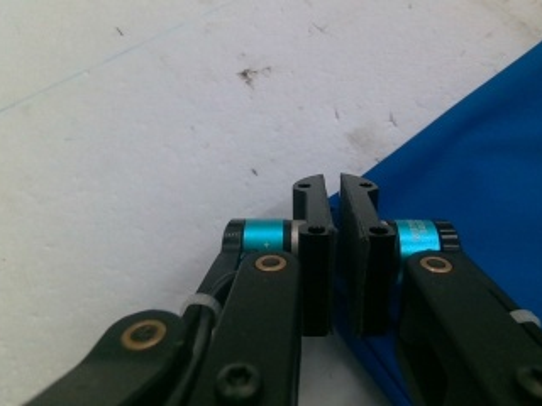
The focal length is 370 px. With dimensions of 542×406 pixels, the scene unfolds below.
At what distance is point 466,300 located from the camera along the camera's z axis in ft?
0.198

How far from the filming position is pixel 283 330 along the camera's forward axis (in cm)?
5.6

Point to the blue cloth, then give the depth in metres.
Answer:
[534,144], 0.117 metres

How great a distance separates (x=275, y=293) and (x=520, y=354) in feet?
0.125

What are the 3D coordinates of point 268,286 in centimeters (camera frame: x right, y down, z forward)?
(0.0, 1.5, 6.7)

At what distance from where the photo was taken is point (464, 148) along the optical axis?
0.117 meters

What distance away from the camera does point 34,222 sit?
0.392ft

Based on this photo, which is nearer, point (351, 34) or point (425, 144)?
point (425, 144)

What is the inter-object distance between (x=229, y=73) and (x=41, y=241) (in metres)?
0.087

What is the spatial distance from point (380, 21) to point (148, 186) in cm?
12.2

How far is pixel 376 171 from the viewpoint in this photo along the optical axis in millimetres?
114

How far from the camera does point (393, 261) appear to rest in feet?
0.256

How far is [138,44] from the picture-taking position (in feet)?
0.505

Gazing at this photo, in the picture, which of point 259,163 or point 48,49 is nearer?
point 259,163

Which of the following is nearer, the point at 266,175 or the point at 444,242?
the point at 444,242

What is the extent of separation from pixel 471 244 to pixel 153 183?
10.0 centimetres

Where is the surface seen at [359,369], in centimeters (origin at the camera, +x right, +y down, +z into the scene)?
(2.2, 4.1, 8.9)

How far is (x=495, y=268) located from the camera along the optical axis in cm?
9.4
